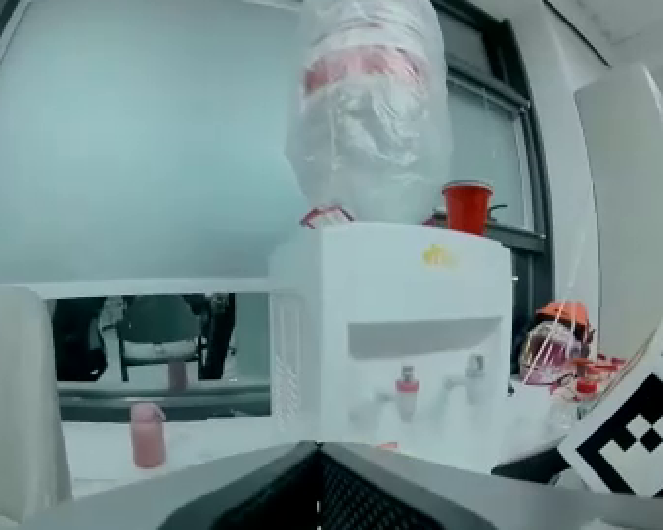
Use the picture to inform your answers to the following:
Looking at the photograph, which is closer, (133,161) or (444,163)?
(444,163)

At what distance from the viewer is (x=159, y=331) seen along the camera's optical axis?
867mm

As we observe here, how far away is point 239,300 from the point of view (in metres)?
0.95

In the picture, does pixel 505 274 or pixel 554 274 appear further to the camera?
pixel 554 274

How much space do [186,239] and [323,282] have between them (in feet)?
2.44

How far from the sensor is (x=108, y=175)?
0.78 metres

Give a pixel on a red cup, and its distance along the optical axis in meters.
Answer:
[466,206], 0.407 meters

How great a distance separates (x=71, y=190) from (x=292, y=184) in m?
0.73

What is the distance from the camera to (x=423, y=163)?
399 millimetres

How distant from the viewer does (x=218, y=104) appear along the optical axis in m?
0.93

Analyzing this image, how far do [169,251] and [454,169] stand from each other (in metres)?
1.22

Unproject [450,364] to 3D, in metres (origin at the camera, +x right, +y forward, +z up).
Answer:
(0.165, 0.375, -0.133)

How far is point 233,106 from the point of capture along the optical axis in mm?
955

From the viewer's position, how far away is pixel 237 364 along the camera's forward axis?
952mm

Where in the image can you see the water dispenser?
[396, 345]

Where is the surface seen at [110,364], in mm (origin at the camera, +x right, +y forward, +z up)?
(-742, 799, -322)

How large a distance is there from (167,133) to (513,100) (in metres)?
1.74

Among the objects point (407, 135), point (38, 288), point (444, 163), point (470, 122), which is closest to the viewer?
point (407, 135)

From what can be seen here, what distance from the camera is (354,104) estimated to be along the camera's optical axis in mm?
379
